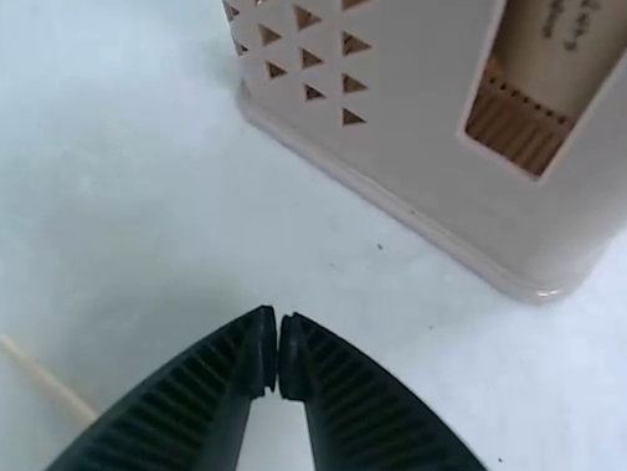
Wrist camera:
The distance from the camera to the spot at pixel 397,149 comes out to 0.173 m.
The z-distance from the camera to the spot at pixel 349,80 is 0.162 m.
The camera is separated from the spot at pixel 140,246 by 0.200 m.
The spot at pixel 224,81 is farther from the camera than the spot at pixel 499,331 by 0.052 m.
